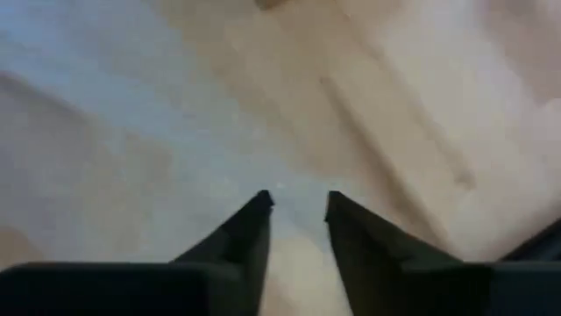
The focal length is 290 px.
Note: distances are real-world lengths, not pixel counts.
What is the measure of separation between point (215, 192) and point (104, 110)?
99 millimetres

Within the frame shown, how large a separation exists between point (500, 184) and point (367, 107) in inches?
4.20

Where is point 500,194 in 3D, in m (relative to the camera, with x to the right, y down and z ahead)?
(0.153, 0.024, 0.195)

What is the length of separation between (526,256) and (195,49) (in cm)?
27.1

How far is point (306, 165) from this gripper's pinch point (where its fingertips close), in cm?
9.2

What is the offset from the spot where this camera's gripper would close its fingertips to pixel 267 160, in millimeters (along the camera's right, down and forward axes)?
(-20, -18, 92)

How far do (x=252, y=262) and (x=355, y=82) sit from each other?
0.528 ft

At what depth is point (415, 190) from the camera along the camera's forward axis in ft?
0.650

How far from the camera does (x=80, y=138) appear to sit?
0.205 metres

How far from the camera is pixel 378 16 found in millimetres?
193

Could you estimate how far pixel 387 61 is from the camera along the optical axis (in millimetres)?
194

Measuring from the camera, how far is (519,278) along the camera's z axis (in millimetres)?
36

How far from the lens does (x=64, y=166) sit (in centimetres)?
20.7

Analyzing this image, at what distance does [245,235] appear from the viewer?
7.0 centimetres

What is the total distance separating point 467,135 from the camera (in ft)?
0.637

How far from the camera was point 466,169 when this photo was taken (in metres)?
0.196

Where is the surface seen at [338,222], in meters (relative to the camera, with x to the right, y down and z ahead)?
(0.019, 0.020, 0.091)

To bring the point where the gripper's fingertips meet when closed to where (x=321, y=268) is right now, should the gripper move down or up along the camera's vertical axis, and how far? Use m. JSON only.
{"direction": "down", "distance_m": 0.060}

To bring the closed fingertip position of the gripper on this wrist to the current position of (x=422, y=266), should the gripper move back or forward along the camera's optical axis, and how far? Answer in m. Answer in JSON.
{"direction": "back", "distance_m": 0.054}

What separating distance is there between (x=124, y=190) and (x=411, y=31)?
231 mm

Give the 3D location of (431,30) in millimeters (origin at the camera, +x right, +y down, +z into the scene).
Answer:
(103, -88, 192)

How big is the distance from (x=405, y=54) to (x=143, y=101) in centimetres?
18.6
